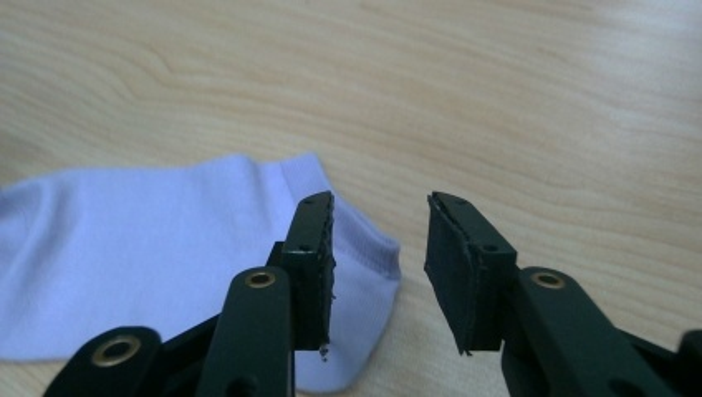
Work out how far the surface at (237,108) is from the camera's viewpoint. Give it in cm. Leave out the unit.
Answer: 18.9
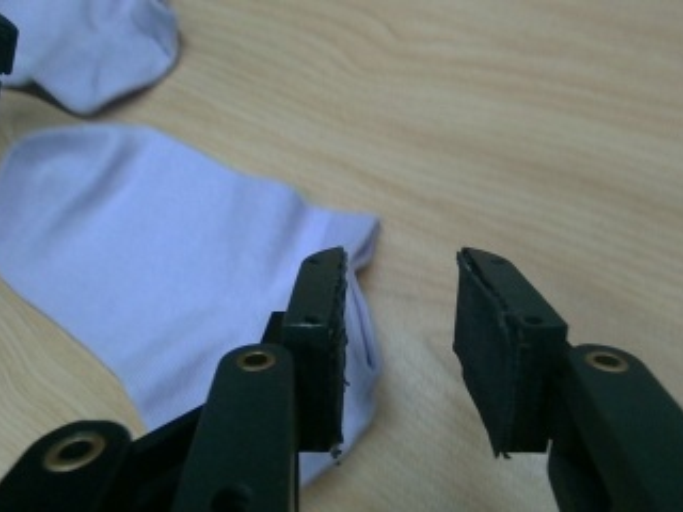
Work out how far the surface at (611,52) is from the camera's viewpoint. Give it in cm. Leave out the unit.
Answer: 18.4
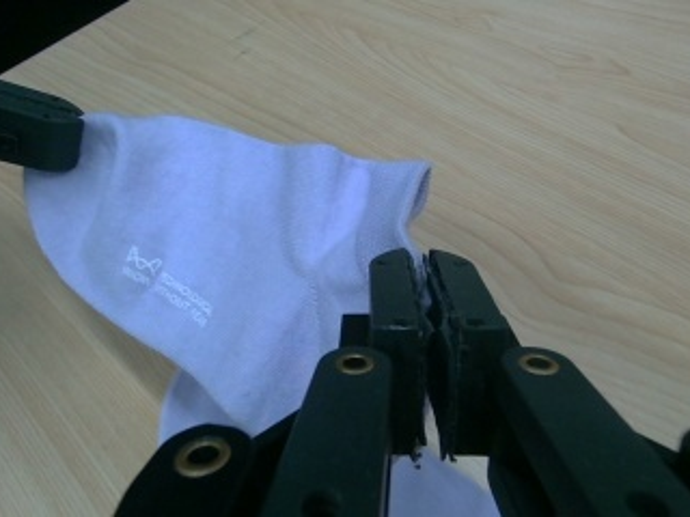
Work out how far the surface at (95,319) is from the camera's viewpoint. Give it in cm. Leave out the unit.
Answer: 24.4
